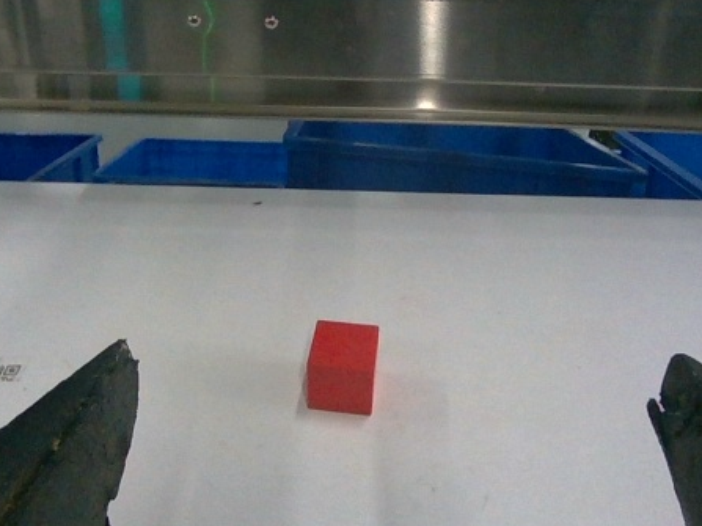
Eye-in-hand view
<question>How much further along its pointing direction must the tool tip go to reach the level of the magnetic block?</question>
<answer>16.9 centimeters.</answer>
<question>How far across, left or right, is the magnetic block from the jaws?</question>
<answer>Left by 1.1 centimeters.</answer>
